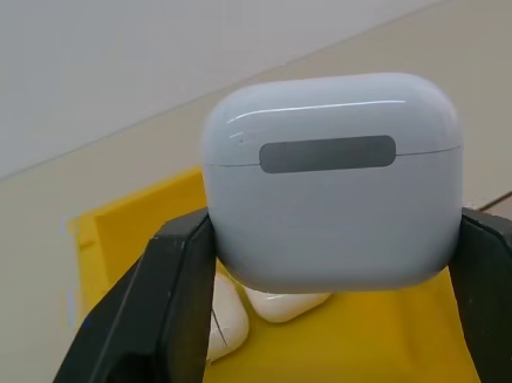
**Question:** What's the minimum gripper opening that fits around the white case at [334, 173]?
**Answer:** 47 millimeters or so.

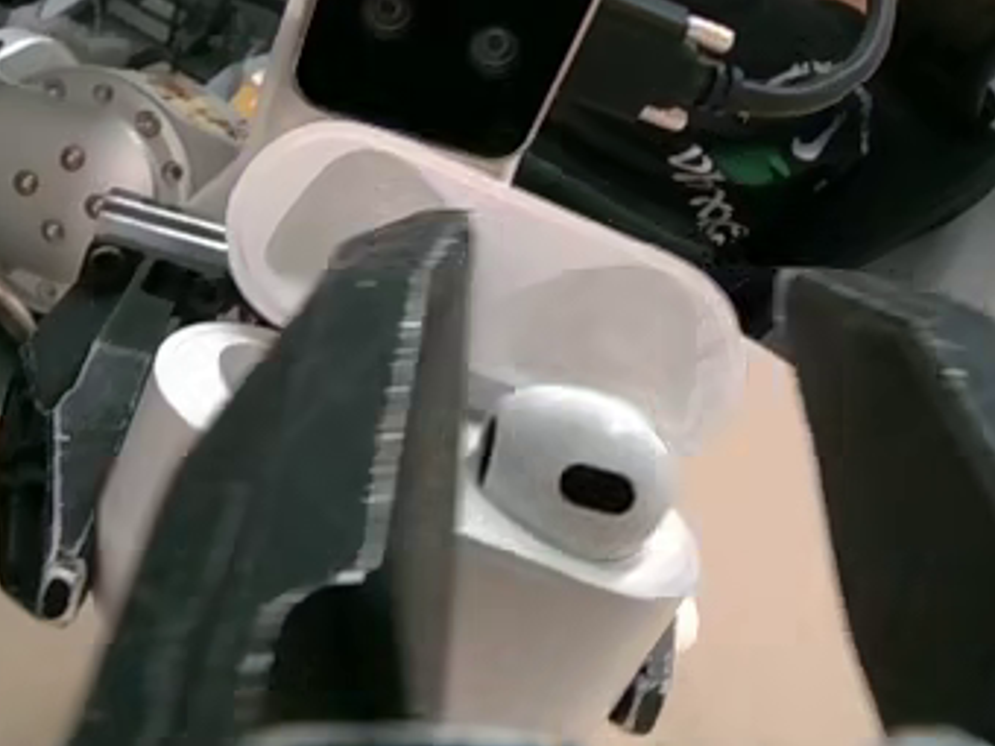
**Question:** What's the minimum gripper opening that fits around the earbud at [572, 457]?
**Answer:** 17 millimeters or so.

